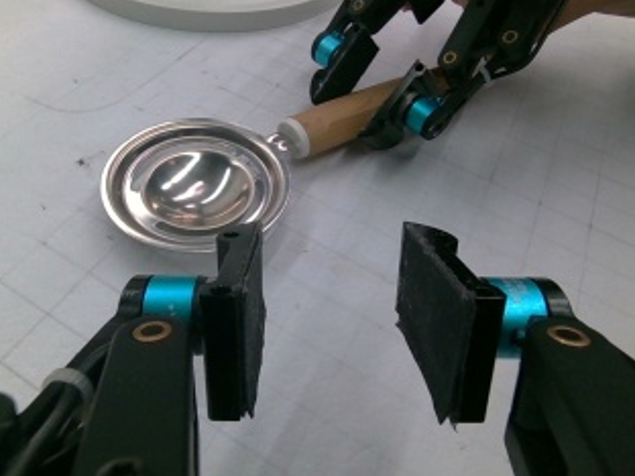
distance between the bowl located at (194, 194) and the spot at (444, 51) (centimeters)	12
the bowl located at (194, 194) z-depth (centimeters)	17
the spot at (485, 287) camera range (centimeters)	7
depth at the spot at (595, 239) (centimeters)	21
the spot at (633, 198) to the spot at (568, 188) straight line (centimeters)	3
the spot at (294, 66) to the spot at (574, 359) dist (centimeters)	22
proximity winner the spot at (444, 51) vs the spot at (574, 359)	spot at (574, 359)
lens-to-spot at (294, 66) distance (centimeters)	25
